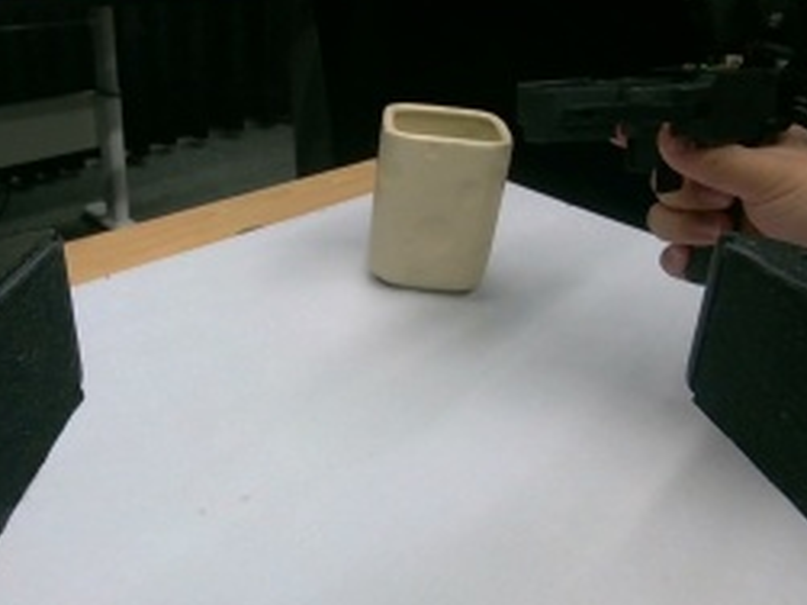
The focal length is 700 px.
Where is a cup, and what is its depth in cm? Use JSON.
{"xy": [445, 146], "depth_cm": 42.3}
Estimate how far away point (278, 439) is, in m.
0.343
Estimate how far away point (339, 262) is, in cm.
50.8
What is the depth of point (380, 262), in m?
0.470
